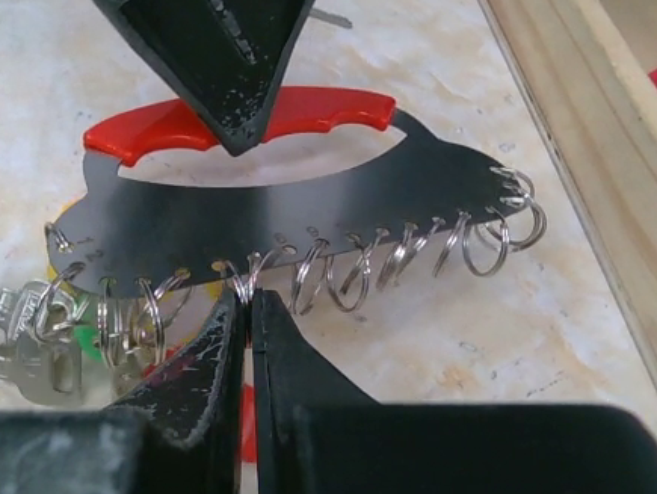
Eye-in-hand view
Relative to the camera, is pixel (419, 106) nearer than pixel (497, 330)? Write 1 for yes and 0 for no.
0

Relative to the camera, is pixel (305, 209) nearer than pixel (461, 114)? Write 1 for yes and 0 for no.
1

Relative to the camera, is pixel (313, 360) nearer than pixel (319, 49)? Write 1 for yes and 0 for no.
1

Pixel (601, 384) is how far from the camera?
around 23.6 cm

